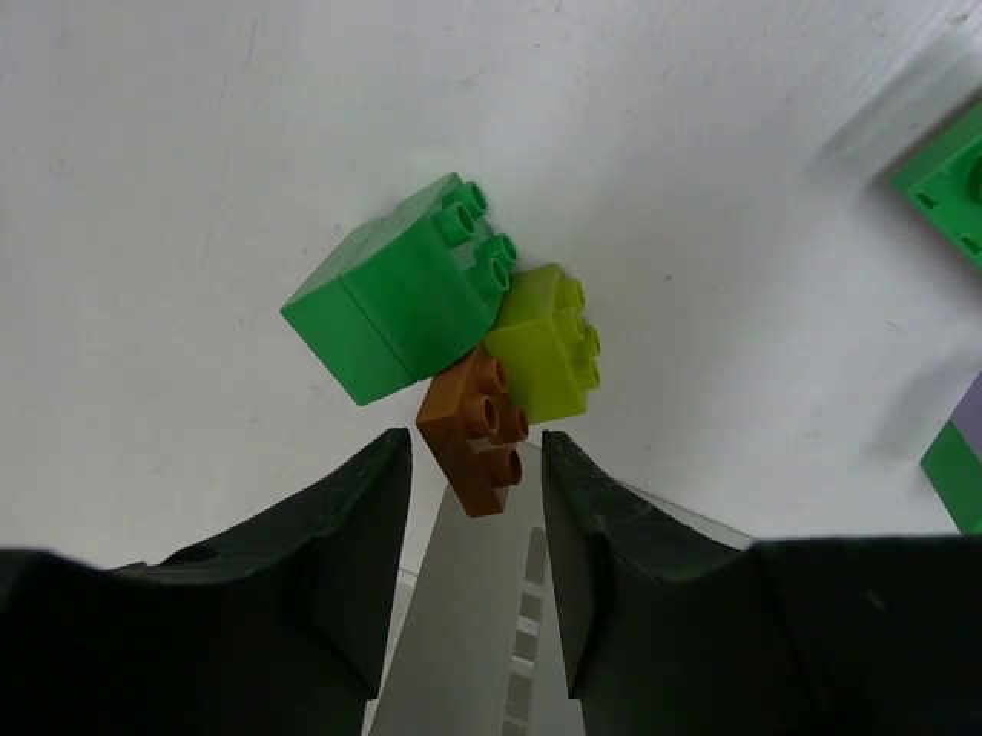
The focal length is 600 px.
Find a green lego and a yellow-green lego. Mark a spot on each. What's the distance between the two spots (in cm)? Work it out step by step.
Green lego: at (939, 180), depth ≈ 12.5 cm
Yellow-green lego: at (540, 336), depth ≈ 14.9 cm
Difference across the image ≈ 8.8 cm
Depth difference = 14.9 − 12.5 = 2.4 cm
Straight-line distance = √(difference across the image² + depth difference²) = √(8.8² + 2.4²) = 9.1 cm
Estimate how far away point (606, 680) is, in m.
0.063
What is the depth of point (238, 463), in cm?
24.7
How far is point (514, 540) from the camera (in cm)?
19.0
